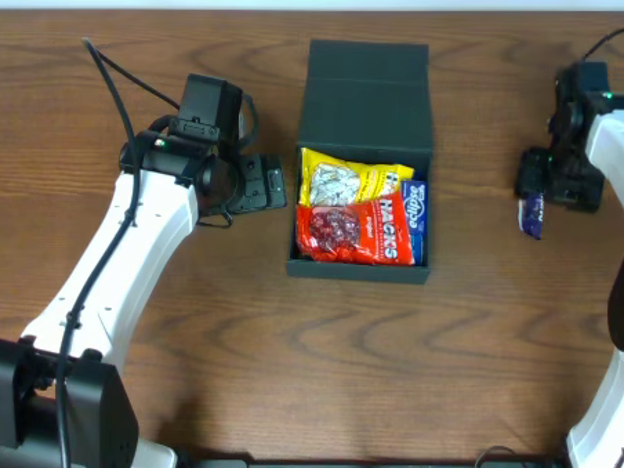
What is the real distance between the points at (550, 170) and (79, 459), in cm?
63.2
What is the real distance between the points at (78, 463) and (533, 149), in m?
0.67
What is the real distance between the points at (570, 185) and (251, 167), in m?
0.40
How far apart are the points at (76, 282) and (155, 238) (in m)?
0.07
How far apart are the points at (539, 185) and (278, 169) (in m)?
0.35
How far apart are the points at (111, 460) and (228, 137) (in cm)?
33.0
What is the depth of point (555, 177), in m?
0.80
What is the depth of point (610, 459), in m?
0.64
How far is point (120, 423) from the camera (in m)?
0.45
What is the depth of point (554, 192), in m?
0.83
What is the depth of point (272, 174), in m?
0.75
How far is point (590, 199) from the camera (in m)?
0.83
